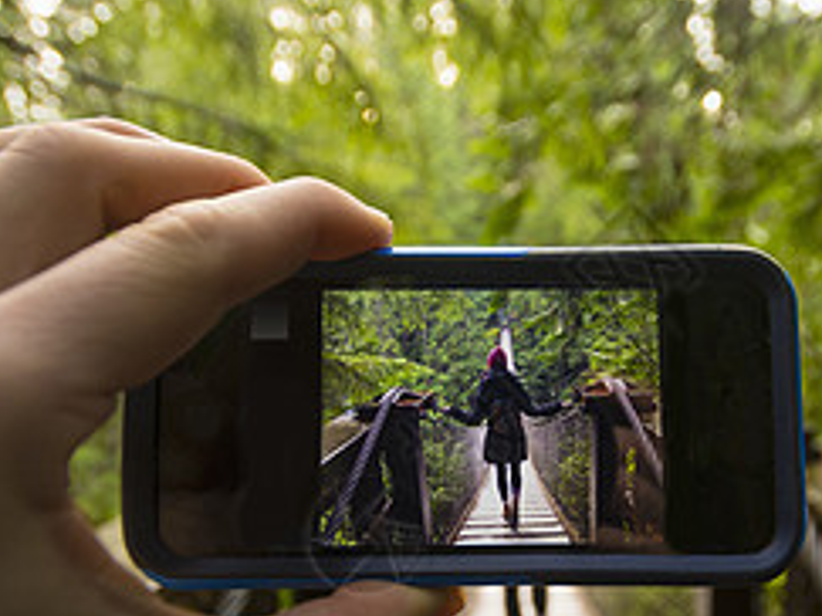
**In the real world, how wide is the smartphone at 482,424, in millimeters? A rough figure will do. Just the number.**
63

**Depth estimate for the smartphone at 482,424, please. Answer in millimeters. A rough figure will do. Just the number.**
134

